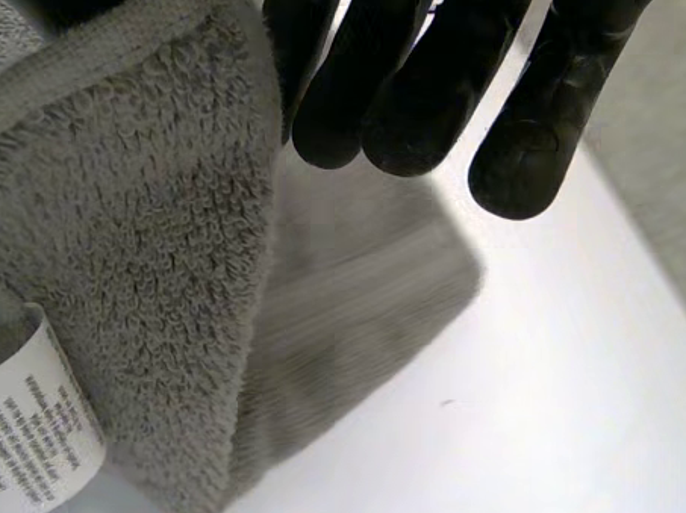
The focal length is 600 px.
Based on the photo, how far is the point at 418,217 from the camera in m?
0.396

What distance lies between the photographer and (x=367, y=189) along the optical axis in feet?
1.228

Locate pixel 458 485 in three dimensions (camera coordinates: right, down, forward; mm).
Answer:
(59, 117, 316)

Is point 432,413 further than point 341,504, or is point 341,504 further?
point 432,413

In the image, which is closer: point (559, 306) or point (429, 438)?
point (429, 438)

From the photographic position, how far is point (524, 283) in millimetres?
444

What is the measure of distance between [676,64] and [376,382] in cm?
48.1

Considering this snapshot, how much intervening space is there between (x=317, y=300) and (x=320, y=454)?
0.250 feet

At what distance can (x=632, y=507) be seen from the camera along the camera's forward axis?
41.1 cm

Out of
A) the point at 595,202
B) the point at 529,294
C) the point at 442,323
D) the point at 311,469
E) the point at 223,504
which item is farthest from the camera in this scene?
the point at 595,202

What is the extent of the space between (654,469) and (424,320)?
0.240 meters

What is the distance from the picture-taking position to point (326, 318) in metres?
0.307

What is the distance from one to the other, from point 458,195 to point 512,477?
7.61 inches

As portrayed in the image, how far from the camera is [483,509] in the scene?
321mm

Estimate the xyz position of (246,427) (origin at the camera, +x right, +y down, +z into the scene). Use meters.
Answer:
(-0.041, 0.071, 0.254)

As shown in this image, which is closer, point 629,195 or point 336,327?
point 336,327

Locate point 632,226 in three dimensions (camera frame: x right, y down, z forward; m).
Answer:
(0.309, -0.033, 0.642)

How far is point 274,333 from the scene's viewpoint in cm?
28.4

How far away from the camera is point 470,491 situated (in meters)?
0.319

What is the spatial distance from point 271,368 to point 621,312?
14.80 inches

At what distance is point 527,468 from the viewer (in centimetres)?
35.7

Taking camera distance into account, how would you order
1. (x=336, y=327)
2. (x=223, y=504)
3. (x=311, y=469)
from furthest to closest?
1. (x=336, y=327)
2. (x=311, y=469)
3. (x=223, y=504)

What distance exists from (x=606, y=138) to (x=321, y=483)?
0.526 meters
